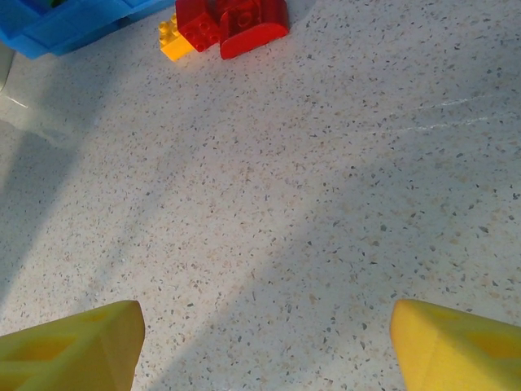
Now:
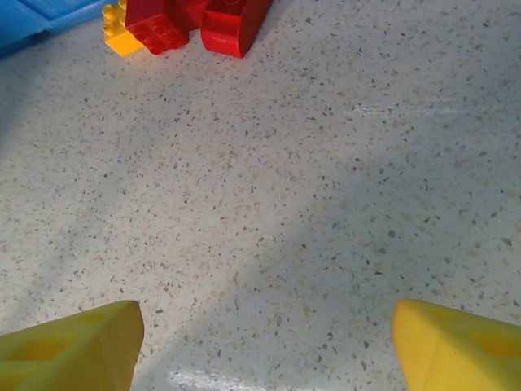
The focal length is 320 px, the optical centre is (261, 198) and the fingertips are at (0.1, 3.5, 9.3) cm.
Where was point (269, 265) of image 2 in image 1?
[281, 261]
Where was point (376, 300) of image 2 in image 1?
[372, 287]
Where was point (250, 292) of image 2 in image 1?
[265, 285]
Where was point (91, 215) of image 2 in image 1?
[136, 227]
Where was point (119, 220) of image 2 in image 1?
[158, 230]
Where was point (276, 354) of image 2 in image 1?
[287, 338]
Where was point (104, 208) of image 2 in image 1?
[146, 220]
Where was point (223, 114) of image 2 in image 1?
[242, 137]
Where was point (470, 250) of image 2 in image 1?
[452, 238]
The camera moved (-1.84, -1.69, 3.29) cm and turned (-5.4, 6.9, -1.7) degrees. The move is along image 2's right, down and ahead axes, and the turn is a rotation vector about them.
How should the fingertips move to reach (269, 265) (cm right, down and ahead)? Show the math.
In image 1: (281, 261)
Lens distortion: small
Without the rotation = (281, 261) rotated by (5.4, -6.9, 1.7) degrees = (241, 230)
Parallax in y = 230 - 265 = -35 px
Pixels from centre = 230 - 198 = 32 px
Depth = (focal length · move down - pixels from centre · move ahead) / parallax = (320 · (-1.69) - 32 · 3.29) / (-35) = (-540.8 - 105.28) / (-35) = -646.08 / (-35) = 18.5 cm
Right of the camera = (x - centre x) · depth / focal length = (269 - 261) · 18.5 / 320 = 0.5 cm
Down from the camera = (y - centre y) · depth / focal length = (265 - 198) · 18.5 / 320 = 3.9 cm
Offset = (right, down, depth) - fingertips = (0.5, 3.9, 18.5) - (0.1, 3.5, 9.3) = (0.4, 0.4, 9.2) cm
Would closing now pinch that exact spot? no
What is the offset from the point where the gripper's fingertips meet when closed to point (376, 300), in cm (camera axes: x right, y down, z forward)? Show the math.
In image 1: (372, 287)
Lens distortion: small
Without the rotation = (372, 287) rotated by (5.4, -6.9, 1.7) degrees = (326, 255)
Parallax in x = 326 - 376 = -50 px
Pixels from centre = 326 - 261 = 65 px
Depth = (focal length · move right - pixels from centre · move ahead) / parallax = (320 · (-1.84) - 65 · 3.29) / (-50) = (-588.8 - 213.85) / (-50) = -802.65 / (-50) = 16.1 cm
Right of the camera = (x - centre x) · depth / focal length = (376 - 261) · 16.1 / 320 = 5.8 cm
Down from the camera = (y - centre y) · depth / focal length = (300 - 198) · 16.1 / 320 = 5.1 cm
Offset = (right, down, depth) - fingertips = (5.8, 5.1, 16.1) - (0.1, 3.5, 9.3) = (5.7, 1.6, 6.8) cm
Would closing now pinch that exact spot? no
